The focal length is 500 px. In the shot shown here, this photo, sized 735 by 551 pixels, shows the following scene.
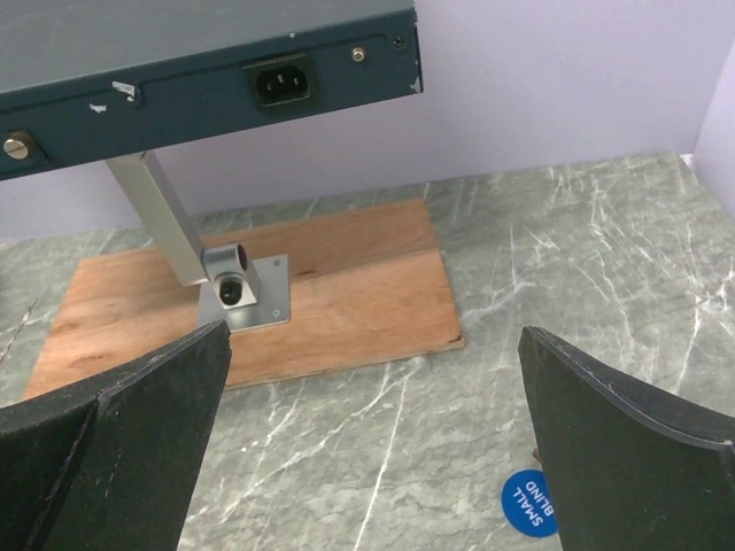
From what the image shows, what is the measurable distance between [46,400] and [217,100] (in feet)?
0.637

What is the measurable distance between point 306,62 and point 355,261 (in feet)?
1.096

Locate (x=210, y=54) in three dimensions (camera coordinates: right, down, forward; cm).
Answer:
(-7.3, -10.3, 23.5)

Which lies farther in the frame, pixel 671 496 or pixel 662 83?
pixel 662 83

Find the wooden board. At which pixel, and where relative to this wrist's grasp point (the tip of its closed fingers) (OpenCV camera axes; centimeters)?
[356,286], offset (-1.3, -0.6, 38.8)

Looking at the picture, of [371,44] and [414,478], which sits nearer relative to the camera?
[371,44]

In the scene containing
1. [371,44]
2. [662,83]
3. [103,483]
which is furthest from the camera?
[662,83]

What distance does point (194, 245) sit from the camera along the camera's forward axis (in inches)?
19.05

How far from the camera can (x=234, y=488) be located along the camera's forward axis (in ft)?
1.383

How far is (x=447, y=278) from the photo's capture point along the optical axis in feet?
1.777

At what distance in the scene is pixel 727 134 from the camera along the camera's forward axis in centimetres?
55.7

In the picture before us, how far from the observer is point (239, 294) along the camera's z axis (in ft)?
1.650

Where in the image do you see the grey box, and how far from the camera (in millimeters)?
[126, 56], 245 millimeters

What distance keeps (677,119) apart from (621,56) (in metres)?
0.124

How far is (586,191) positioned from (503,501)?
395 millimetres

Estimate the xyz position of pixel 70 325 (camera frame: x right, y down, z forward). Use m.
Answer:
(-0.328, 0.055, 0.564)

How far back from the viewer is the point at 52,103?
0.791ft

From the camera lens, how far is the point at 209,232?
0.659m

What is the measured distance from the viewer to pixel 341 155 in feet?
2.089
